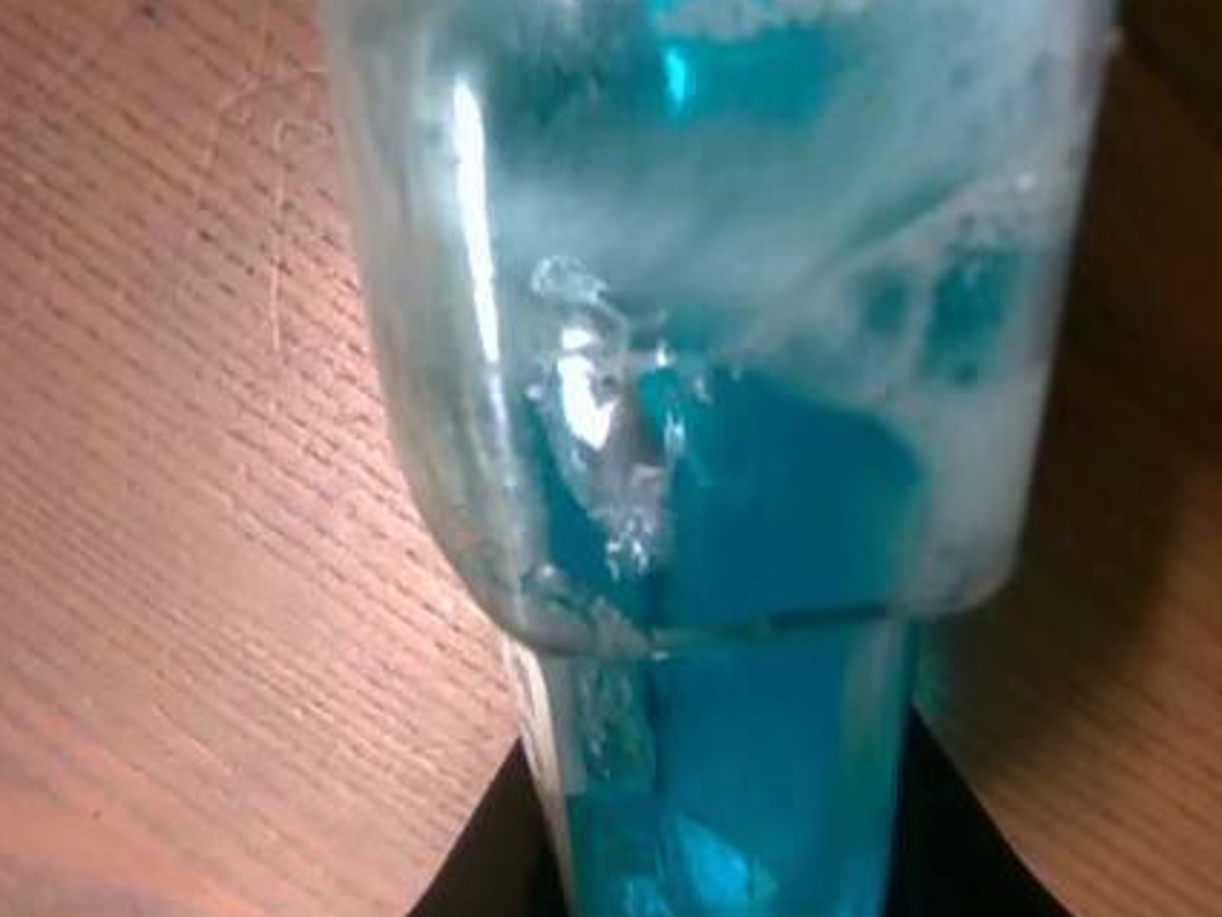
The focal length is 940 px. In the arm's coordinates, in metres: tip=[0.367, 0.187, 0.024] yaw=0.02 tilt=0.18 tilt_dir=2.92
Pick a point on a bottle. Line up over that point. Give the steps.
Bottle: at (717, 148)
Spot straight below the gripper: (739, 603)
Offset right in the picture ≈ 0.004 m
Offset up in the picture ≈ 0.063 m
Picture right, in the arm's axes = (cos(yaw), sin(yaw)) = (cos(0.02), sin(0.02)) = (1.000, 0.020)
Picture up, in the arm's axes = (-sin(yaw), cos(yaw)) = (-0.020, 1.000)
Move = offset right × picture right + offset up × picture up = 0.004 × (1.000, 0.020) + 0.063 × (-0.020, 1.000) = (0.003, 0.063) m
Target = tip + move = (0.367, 0.187) + (0.003, 0.063) = (0.370, 0.250) m
Length of the move = √(0.003² + 0.063²) = 0.063 m
Already lined up (within 0.02 m)? 0.063 ≥ 0.02, so no
